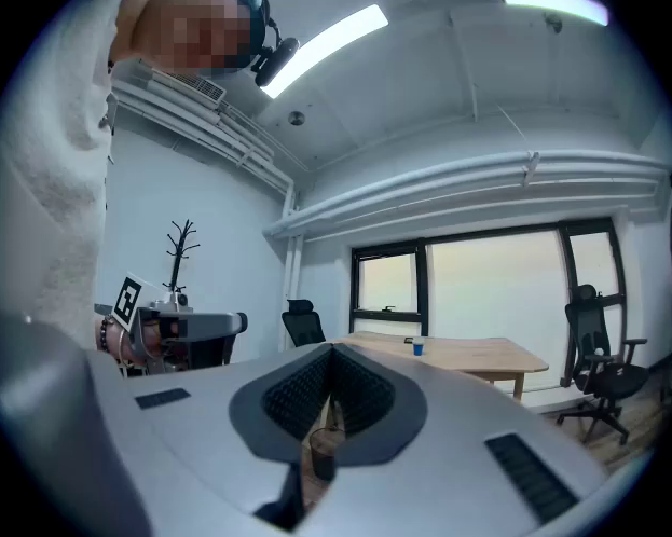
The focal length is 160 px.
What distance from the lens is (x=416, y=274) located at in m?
1.743

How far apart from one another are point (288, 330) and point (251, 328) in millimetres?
983

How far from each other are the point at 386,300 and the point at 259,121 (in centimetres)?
289.6

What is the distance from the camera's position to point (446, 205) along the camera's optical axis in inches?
54.68

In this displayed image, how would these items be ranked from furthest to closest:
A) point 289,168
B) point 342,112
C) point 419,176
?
point 289,168 > point 342,112 > point 419,176

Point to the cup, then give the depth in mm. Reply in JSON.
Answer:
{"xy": [417, 346], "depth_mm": 881}

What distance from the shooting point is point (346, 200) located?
1.476 m

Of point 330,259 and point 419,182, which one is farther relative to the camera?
point 330,259

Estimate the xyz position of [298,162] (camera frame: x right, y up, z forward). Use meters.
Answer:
(-0.591, 1.661, 2.221)

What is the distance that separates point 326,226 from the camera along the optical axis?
2.162 meters

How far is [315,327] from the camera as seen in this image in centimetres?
176.0

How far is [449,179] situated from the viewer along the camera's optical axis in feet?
3.594

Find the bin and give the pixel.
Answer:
(321, 462)

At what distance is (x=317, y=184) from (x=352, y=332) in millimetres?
2303

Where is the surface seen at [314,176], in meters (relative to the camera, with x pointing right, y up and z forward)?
(-0.370, 1.586, 2.540)

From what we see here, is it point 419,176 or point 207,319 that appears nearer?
point 207,319

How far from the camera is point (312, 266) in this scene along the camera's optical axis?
2.349 m

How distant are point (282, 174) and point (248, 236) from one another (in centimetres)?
102.7

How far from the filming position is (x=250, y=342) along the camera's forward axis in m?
2.048
